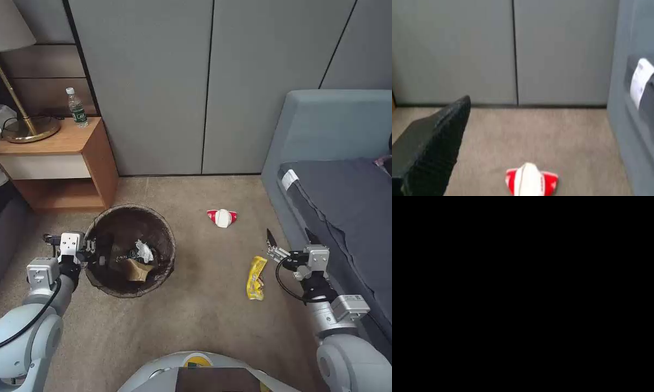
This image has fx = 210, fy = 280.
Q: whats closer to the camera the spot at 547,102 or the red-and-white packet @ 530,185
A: red-and-white packet @ 530,185
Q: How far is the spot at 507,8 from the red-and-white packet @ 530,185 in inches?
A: 20.2
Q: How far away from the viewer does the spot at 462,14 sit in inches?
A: 34.2
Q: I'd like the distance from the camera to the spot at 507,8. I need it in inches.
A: 33.3
